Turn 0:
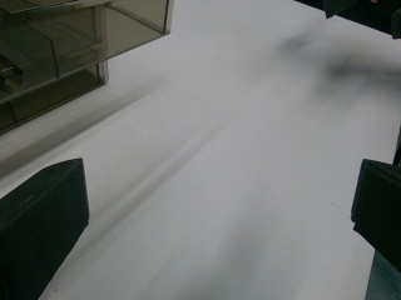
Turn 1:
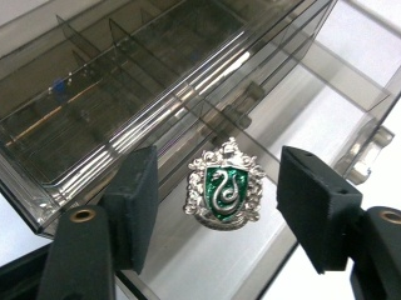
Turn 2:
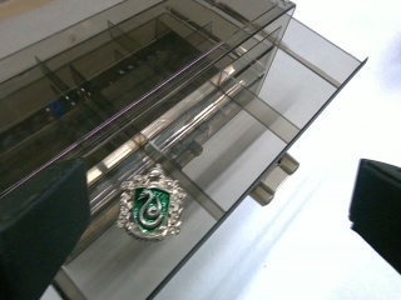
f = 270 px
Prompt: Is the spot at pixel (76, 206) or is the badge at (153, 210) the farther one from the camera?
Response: The badge at (153, 210)

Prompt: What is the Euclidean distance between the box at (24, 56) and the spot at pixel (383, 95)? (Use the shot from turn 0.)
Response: Approximately 360 mm

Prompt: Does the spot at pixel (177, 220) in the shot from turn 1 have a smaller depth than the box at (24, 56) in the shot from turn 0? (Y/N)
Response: N

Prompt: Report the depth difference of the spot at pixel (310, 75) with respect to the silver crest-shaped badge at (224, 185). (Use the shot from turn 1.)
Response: Approximately 157 mm

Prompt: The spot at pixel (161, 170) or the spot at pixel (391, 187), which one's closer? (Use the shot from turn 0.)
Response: The spot at pixel (391, 187)

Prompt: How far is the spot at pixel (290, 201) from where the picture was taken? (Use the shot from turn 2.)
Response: Approximately 241 mm

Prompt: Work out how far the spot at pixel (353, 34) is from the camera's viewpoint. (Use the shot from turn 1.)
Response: Approximately 284 mm

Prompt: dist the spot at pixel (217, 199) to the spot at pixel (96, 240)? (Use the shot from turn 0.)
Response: Approximately 77 mm

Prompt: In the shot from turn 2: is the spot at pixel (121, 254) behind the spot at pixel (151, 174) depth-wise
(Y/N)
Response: Y

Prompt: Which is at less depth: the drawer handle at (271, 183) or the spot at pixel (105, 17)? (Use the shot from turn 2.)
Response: The drawer handle at (271, 183)

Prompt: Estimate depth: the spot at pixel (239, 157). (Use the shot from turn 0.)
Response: Approximately 210 mm

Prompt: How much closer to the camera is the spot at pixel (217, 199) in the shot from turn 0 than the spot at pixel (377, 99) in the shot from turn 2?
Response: 132 mm

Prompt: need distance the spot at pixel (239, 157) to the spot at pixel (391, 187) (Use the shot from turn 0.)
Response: Approximately 142 mm

